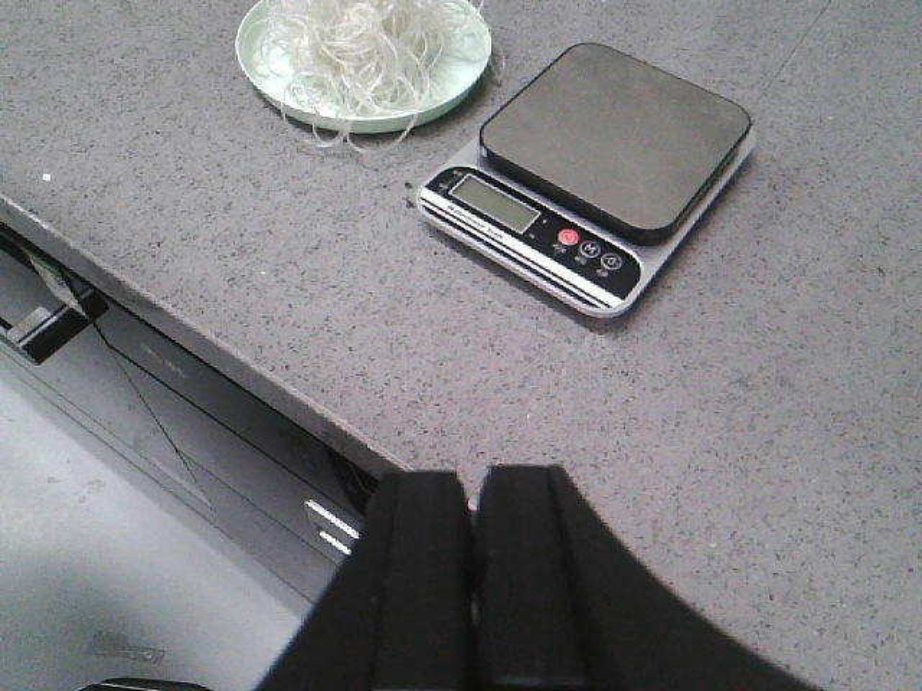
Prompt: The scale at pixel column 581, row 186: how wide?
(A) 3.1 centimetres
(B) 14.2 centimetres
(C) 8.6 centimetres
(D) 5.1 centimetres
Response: (B)

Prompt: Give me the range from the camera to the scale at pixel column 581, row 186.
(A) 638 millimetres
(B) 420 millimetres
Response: (B)

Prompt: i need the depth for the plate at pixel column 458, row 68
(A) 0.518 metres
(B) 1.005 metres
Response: (A)

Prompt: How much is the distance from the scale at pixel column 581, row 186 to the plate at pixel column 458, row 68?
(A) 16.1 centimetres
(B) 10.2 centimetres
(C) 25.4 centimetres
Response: (A)

